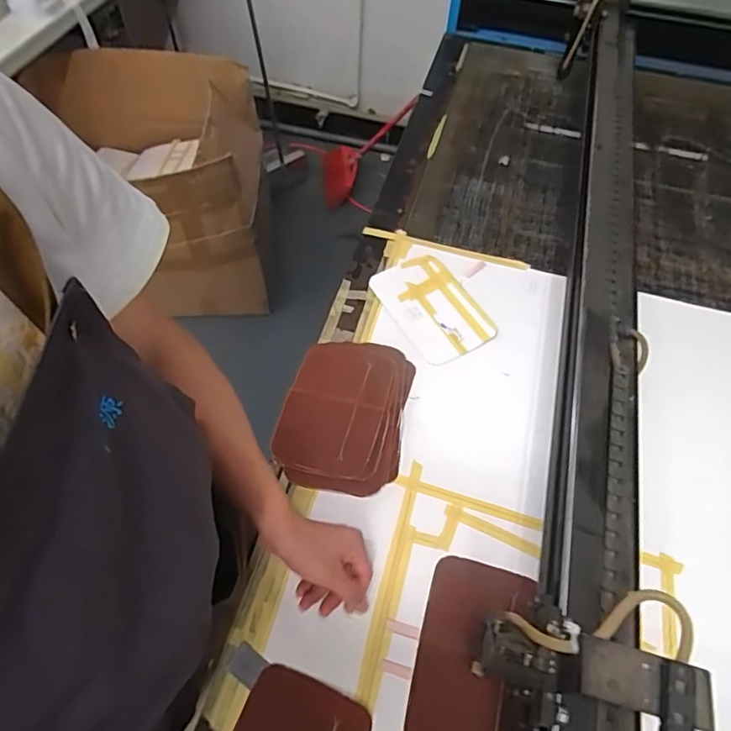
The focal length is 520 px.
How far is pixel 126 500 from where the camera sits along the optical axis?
314mm

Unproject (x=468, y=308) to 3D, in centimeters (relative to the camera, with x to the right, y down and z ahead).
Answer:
(16.2, -8.9, 82.3)

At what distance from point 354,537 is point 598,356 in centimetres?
34.9

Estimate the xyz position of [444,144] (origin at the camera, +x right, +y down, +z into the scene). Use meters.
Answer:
(0.161, -0.450, 1.066)

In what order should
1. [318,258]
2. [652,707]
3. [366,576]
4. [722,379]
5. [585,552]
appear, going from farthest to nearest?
[318,258] > [722,379] > [366,576] > [585,552] > [652,707]

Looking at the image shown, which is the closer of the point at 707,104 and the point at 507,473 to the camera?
the point at 507,473

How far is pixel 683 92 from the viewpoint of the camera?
1.11 meters

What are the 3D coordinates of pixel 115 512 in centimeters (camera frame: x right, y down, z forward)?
(-14.5, 8.6, 30.5)

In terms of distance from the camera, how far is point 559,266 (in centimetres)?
87.5

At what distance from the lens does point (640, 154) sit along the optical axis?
1041 mm

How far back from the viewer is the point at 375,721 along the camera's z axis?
0.54m

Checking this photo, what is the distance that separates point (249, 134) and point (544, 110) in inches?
31.60

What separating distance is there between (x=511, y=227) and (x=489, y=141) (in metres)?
0.21

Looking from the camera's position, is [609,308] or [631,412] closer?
[631,412]

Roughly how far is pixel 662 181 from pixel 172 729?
44.55 inches

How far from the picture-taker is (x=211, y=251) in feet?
4.53

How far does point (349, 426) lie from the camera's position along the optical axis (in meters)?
0.69

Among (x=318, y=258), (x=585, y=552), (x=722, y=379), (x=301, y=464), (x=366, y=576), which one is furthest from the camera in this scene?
(x=318, y=258)

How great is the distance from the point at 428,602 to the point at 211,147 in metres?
1.23

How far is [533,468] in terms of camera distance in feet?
2.27

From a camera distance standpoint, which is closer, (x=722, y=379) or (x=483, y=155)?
(x=722, y=379)

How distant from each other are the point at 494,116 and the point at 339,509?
33.47 inches

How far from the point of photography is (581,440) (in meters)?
0.55
